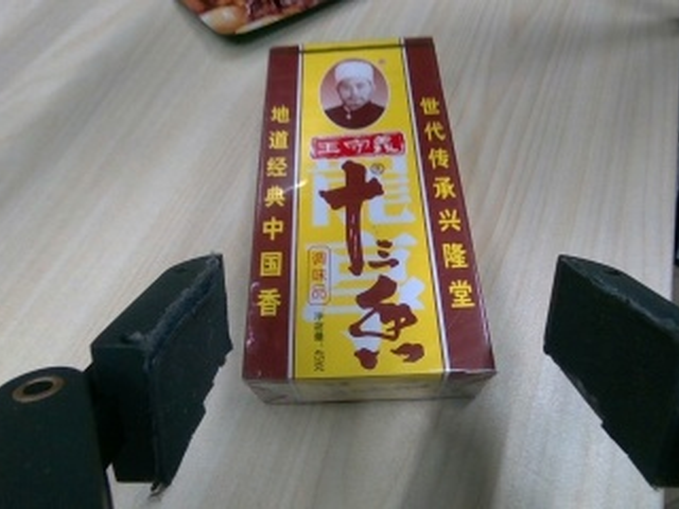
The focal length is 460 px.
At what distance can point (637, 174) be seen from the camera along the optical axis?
0.516 ft

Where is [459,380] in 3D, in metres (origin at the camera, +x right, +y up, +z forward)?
(0.028, -0.030, 0.108)

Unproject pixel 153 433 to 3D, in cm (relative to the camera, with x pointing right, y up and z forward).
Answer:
(-2.6, -2.5, 6.5)

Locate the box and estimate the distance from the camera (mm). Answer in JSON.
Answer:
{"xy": [366, 213], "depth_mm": 126}

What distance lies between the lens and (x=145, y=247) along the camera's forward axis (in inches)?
6.06

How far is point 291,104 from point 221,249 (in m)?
0.052

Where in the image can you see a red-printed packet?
(242, 11)

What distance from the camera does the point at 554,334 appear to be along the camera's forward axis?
0.307 feet

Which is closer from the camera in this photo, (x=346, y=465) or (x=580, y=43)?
(x=346, y=465)

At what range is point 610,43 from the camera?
0.191 m

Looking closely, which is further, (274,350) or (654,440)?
(274,350)

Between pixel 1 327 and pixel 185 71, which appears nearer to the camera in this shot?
pixel 1 327

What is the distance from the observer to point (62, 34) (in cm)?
21.3

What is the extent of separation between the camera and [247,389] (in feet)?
0.424

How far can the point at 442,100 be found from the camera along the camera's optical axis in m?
0.146

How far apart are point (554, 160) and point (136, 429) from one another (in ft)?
0.508

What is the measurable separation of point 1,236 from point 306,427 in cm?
12.5

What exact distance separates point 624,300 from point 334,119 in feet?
0.323

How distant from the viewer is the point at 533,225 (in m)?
0.150
